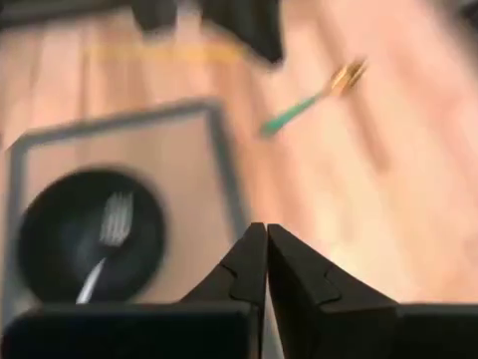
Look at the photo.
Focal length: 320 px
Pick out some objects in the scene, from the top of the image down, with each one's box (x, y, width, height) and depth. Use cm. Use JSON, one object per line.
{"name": "gold spoon with green handle", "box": [261, 60, 104, 77], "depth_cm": 46.5}
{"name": "gray rectangular placemat", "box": [1, 100, 277, 258], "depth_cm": 44.4}
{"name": "black bowl", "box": [17, 170, 148, 132], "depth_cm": 33.8}
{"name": "silver fork", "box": [77, 193, 56, 111], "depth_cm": 36.4}

